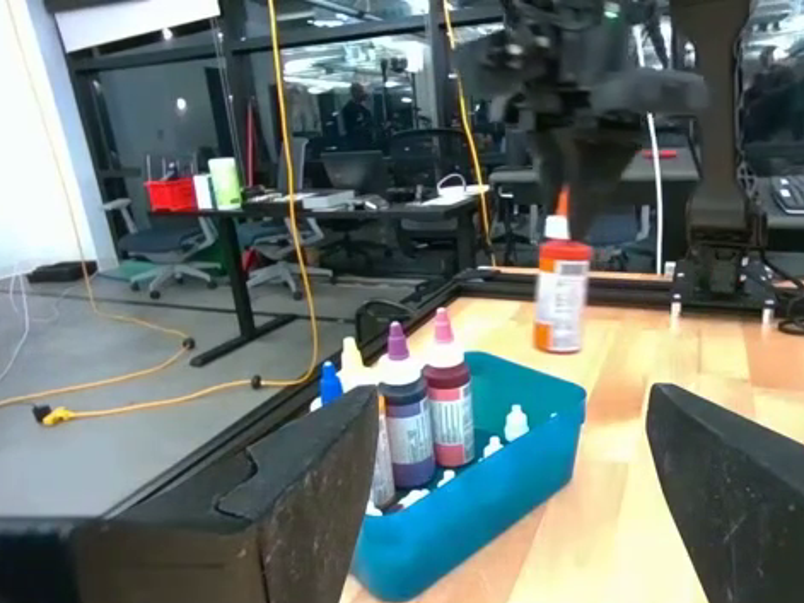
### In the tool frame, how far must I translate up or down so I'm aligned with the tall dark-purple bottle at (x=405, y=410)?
You'd move 11.1 cm down.

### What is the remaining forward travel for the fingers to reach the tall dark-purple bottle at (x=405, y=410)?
Around 19.3 cm forward.

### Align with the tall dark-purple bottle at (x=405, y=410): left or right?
Easy: left.

